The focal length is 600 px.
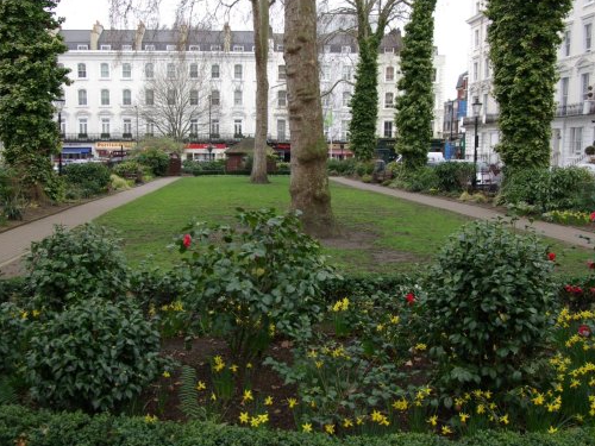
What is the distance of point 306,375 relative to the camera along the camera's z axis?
3.99 m

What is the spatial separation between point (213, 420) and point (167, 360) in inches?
28.6

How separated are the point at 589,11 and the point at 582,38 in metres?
2.03

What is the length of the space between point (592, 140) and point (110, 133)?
53949 millimetres

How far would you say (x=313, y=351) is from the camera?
4.25 m

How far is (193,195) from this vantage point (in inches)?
926

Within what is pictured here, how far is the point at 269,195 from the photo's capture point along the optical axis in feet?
75.9

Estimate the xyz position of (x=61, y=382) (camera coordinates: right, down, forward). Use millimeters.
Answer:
(-1368, 923, 3428)

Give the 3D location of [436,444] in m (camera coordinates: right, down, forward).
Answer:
(0.69, 1.10, 2.99)

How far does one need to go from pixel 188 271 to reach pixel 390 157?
59946 mm

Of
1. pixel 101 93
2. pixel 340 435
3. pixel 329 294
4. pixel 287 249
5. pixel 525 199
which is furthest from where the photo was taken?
pixel 101 93

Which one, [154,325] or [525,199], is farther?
[525,199]

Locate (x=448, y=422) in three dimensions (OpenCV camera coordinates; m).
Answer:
(0.89, 1.19, 3.58)

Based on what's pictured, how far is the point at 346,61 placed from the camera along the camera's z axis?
72.0 metres

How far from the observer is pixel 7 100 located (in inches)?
685

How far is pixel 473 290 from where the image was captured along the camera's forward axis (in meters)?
3.64

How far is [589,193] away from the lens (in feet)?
51.5

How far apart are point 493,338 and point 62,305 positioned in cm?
315

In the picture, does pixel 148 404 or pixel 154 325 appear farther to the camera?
pixel 154 325

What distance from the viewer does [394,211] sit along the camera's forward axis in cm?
1782

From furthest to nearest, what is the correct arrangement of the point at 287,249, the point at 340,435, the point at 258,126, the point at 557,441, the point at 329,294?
the point at 258,126
the point at 329,294
the point at 287,249
the point at 340,435
the point at 557,441

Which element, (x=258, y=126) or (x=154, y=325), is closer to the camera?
(x=154, y=325)

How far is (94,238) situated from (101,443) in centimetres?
225
